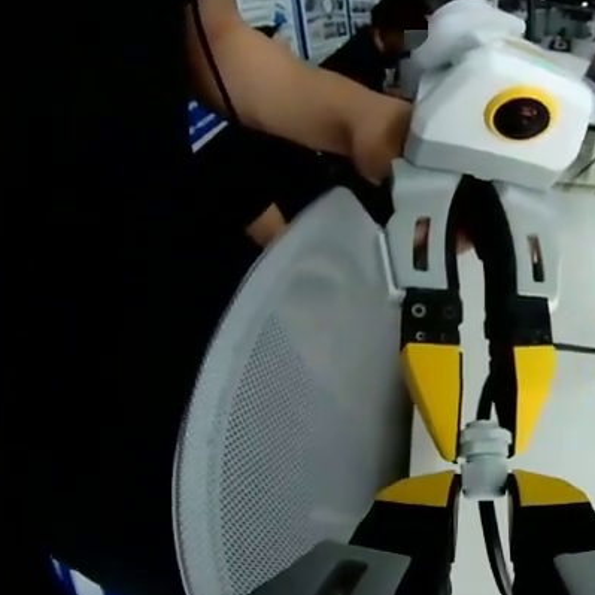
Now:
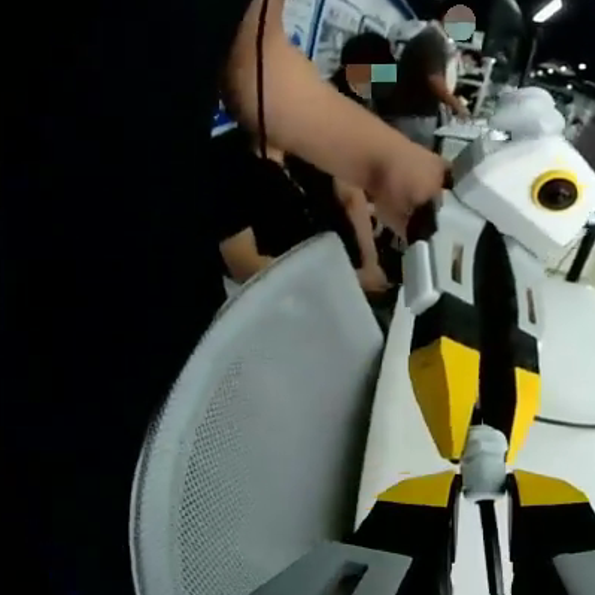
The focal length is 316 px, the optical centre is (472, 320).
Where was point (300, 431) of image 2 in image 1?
[340, 396]
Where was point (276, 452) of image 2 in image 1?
[317, 422]
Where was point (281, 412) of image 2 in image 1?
[316, 380]
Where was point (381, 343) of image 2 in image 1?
hidden
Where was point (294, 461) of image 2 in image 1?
[337, 428]
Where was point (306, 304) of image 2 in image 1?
[327, 265]
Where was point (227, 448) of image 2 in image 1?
[263, 428]
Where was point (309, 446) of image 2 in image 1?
[352, 409]
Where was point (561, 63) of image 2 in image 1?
out of view
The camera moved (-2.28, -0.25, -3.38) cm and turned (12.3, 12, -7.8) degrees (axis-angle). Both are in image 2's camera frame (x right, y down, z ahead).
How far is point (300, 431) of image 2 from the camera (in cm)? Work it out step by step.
In image 1: (340, 396)
Lens distortion: too large to triangulate
Depth ≈ 24.7 cm
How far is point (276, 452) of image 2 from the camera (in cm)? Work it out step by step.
In image 1: (317, 422)
Lens distortion: too large to triangulate
Depth ≈ 21.4 cm
